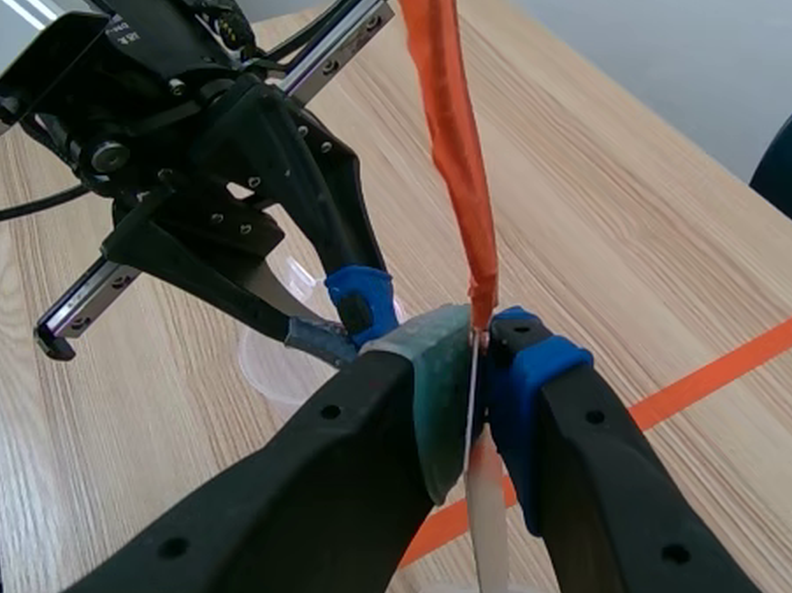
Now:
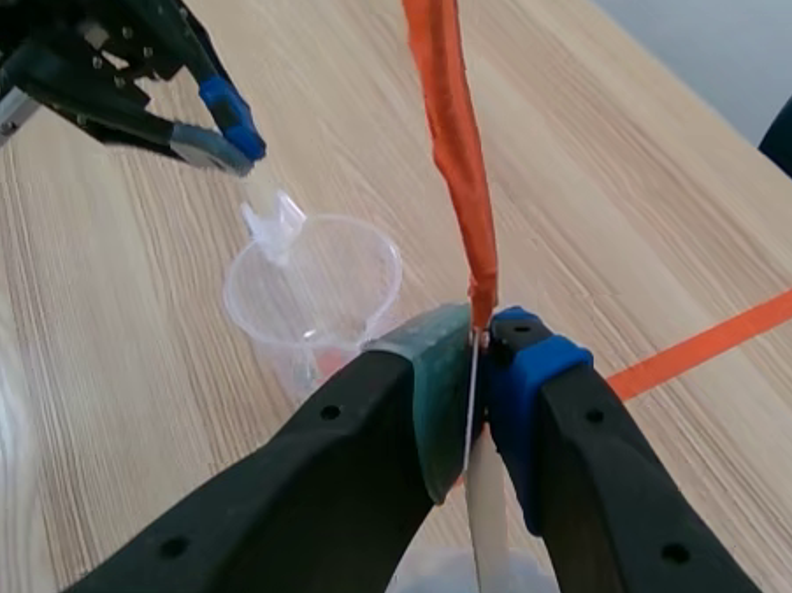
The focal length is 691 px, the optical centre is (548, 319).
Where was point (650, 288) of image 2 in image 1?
[650, 327]
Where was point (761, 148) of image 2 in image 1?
[752, 185]
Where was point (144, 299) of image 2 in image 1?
[165, 366]
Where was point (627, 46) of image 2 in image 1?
[616, 97]
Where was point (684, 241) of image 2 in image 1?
[680, 280]
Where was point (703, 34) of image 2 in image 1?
[692, 79]
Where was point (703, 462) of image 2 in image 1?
[710, 495]
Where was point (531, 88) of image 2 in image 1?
[526, 143]
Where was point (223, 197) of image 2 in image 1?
hidden
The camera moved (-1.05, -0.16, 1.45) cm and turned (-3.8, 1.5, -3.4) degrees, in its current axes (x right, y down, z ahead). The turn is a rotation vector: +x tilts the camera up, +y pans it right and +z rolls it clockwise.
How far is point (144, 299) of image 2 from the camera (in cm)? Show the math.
Match in image 1: (165, 366)
Lens distortion: small
With the camera's turn undone = (165, 366) rotated by (3.8, -1.5, 3.4) degrees = (141, 297)
Shift in x = 141 - 144 = -3 px, too small to triangulate
Depth by eye: about 46.6 cm
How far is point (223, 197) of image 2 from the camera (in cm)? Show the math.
Match in image 1: hidden, so can't triangulate
Depth by eye: about 52.6 cm
